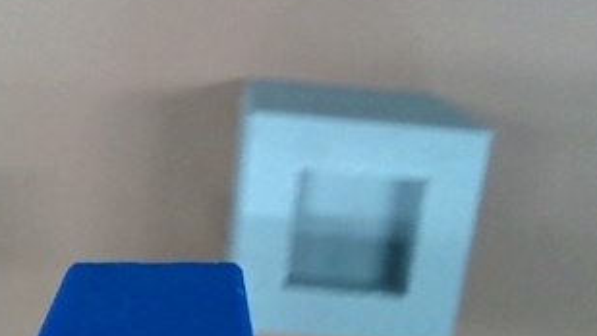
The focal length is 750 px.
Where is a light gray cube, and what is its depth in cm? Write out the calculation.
Position in the image: (358, 180)
Edges: (235, 203), (473, 224)
Size in the image = √((473 - 235)² + (224 - 203)²) = 239 px
True size ≈ 9.3 cm
Distance = focal length × true size / size in the image = 750 × 9.3 / 239 = 29.2 cm
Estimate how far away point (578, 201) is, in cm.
36.6
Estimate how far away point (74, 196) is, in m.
0.367
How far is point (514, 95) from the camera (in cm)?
35.2
